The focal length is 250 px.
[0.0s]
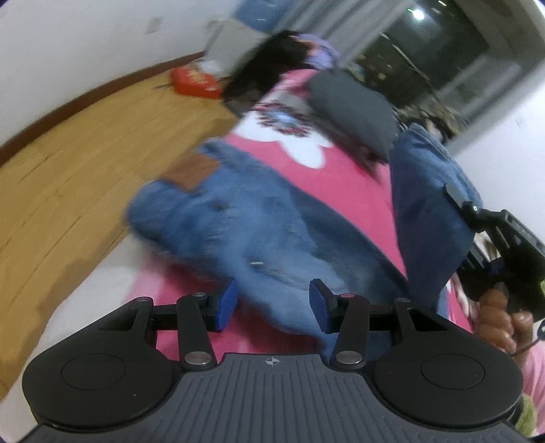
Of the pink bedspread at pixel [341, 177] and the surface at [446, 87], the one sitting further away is the surface at [446, 87].
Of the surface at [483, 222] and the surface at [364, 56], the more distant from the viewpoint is the surface at [364, 56].
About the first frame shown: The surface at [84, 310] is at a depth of 14.5 centimetres.
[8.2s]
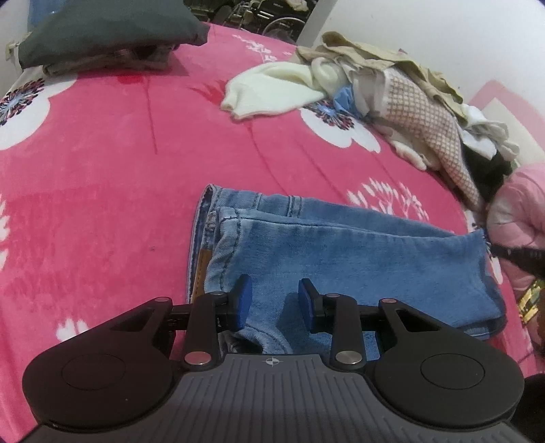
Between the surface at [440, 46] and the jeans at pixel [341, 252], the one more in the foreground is the jeans at pixel [341, 252].
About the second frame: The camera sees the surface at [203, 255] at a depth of 15.5 centimetres.
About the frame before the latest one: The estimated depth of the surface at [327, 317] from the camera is 9.9 centimetres.
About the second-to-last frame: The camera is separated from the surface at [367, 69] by 268.8 centimetres.
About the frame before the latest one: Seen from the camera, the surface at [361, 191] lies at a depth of 49.8 centimetres.
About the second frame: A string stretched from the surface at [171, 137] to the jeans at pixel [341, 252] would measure 20.8 centimetres.
